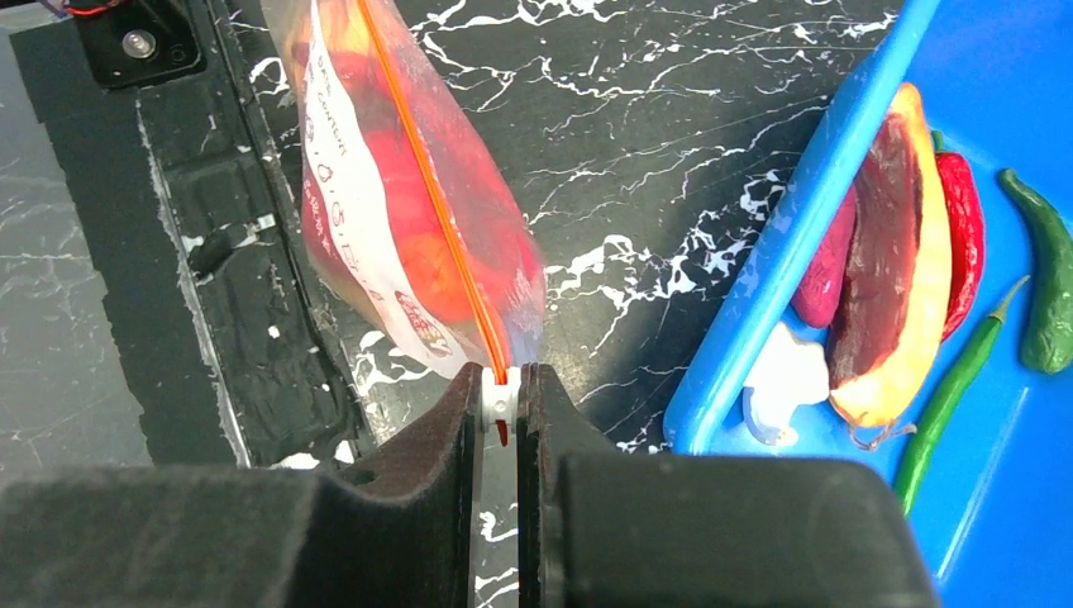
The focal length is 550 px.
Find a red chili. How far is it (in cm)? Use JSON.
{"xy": [964, 241], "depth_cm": 39.8}
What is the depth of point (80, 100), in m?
0.362
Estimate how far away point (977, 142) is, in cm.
42.6
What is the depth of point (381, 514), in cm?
4.5
